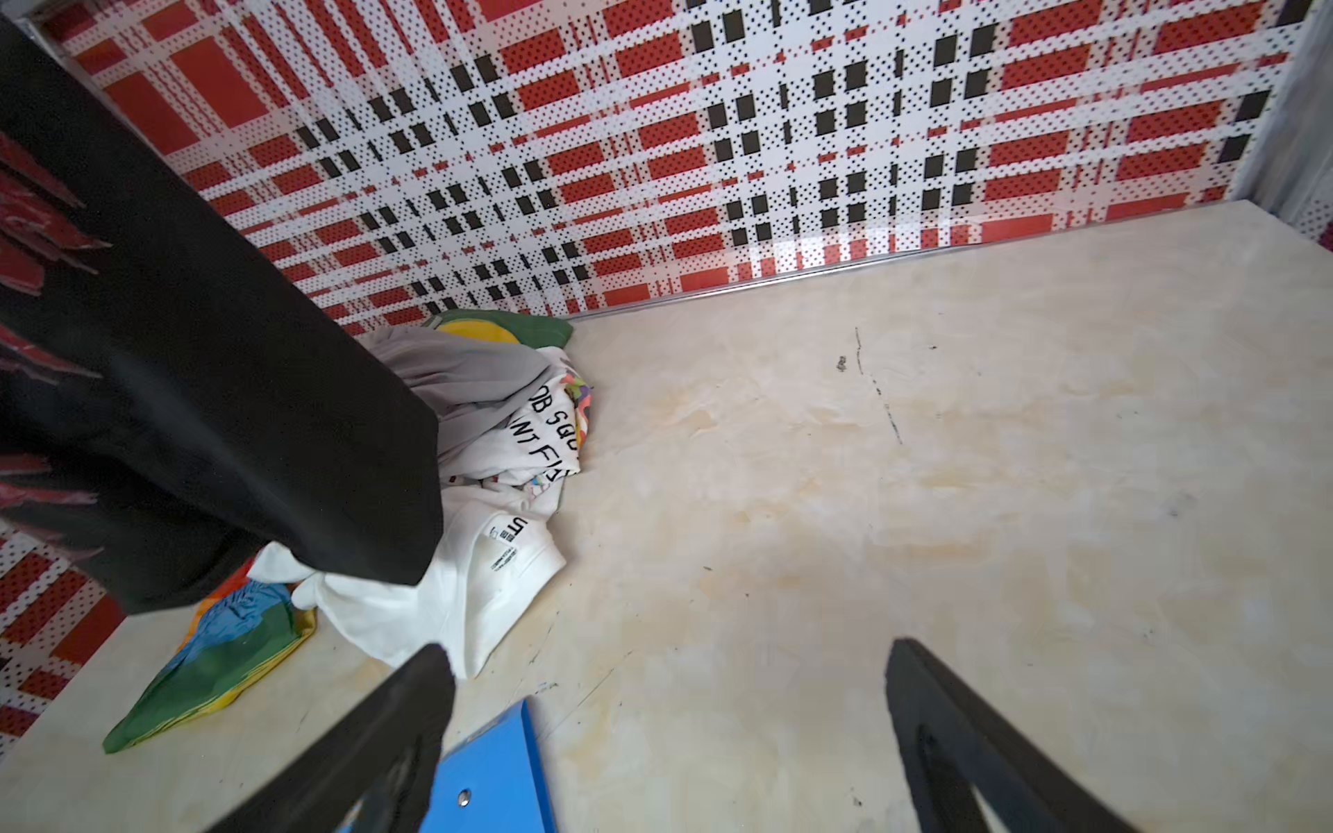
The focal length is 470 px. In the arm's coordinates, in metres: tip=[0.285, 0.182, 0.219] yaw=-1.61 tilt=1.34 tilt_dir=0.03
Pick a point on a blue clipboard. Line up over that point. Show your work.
Blue clipboard: pixel (497, 779)
Going straight down, the gripper lands: below the image
Gap right in the image ≈ -0.160 m
Gap up in the image ≈ 0.035 m
Image right, in the arm's axes = (cos(yaw), sin(yaw)) = (cos(-1.61), sin(-1.61)) = (-0.039, -0.999)
Image up, in the arm's axes = (-sin(yaw), cos(yaw)) = (0.999, -0.039)
Move = gap right × image right + gap up × image up = -0.160 × (-0.039, -0.999) + 0.035 × (0.999, -0.039) = (0.041, 0.158) m
Target = tip + move = (0.285, 0.182) + (0.041, 0.158) = (0.326, 0.340) m
Distance to move = √(0.041² + 0.158²) = 0.163 m
Lined up before the move (within 0.02 m)? 0.163 ≥ 0.02, so no
